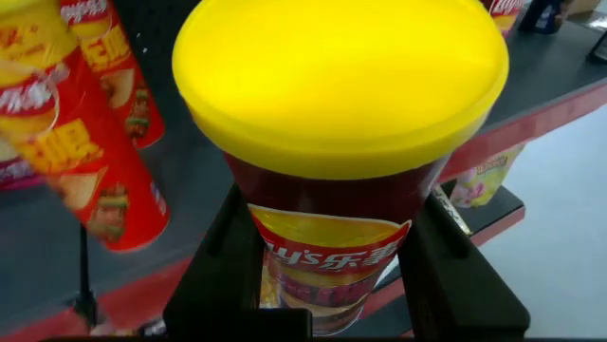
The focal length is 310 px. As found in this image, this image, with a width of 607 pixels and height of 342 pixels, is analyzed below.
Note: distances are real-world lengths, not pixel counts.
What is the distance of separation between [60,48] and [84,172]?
72mm

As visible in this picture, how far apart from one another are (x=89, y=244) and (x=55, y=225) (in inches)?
2.21

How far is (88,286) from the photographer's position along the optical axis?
0.811 ft

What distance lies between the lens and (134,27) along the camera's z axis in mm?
392

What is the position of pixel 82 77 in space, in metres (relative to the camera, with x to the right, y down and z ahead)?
(-0.122, -0.055, 0.167)

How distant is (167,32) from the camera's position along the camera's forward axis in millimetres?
412

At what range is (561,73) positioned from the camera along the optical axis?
1.503ft

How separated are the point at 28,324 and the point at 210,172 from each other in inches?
7.36

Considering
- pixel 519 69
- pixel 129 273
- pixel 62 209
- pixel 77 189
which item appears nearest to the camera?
pixel 77 189

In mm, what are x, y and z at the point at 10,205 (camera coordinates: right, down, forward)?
(-309, 30, 318)

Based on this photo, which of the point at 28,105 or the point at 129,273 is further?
the point at 129,273

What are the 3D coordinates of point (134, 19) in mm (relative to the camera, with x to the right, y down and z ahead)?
(-219, -201, 388)

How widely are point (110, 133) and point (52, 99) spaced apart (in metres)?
0.038

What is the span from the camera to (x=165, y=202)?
0.914 ft

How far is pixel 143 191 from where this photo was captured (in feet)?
0.772

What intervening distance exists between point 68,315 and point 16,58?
0.193m

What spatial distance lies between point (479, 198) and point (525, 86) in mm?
421

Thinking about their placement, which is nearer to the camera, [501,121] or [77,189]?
[77,189]

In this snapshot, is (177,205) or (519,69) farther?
(519,69)

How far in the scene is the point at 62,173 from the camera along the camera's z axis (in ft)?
0.594

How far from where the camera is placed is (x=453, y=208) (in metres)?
0.785

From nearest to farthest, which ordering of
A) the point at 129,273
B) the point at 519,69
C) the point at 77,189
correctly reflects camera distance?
1. the point at 77,189
2. the point at 129,273
3. the point at 519,69

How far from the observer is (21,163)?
0.322 meters
